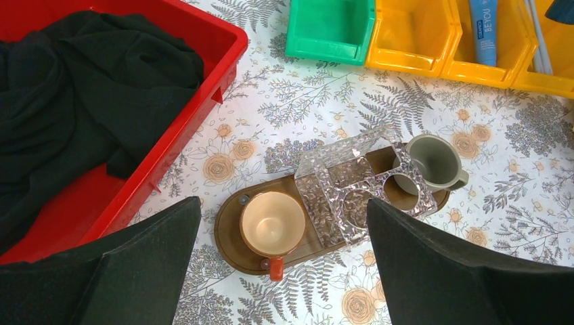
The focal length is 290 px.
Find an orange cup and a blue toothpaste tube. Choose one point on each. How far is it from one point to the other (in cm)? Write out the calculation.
Orange cup: pixel (272, 224), depth ≈ 28.1 cm
Blue toothpaste tube: pixel (484, 19), depth ≈ 47.4 cm
Gap in the image plane ≈ 45.1 cm
Depth gap = 47.4 − 28.1 = 19.3 cm
Straight-line distance = √(gap in the image plane² + depth gap²) = √(45.1² + 19.3²) = 49.1 cm
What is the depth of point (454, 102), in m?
0.470
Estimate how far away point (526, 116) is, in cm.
47.8
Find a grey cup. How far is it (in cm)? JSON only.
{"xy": [434, 162], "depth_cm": 36.2}
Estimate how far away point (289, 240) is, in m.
0.274
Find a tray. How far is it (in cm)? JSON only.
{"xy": [225, 233], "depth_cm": 32.0}
